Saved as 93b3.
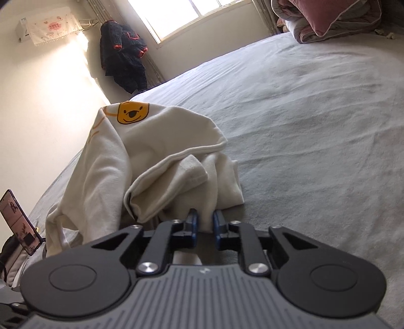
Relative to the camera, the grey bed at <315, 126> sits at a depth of 20.3 centimeters.
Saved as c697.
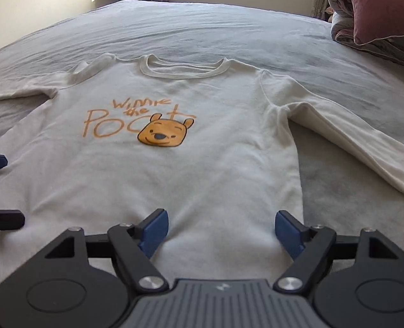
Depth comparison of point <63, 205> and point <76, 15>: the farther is point <76, 15>.
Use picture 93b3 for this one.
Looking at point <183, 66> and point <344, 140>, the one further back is point <183, 66>.
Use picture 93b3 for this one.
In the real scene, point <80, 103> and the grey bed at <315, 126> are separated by 236.9 centimeters, point to point.
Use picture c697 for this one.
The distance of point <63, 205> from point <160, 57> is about 35.7 centimeters.
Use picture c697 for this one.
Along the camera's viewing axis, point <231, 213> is 16.5 centimeters out.
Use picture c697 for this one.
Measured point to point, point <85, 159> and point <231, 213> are 14.6 centimeters apart.
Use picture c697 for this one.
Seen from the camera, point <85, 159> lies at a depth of 21.1 centimeters.
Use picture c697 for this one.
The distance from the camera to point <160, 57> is 43.0 centimeters.
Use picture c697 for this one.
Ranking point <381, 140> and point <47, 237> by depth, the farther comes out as point <381, 140>.
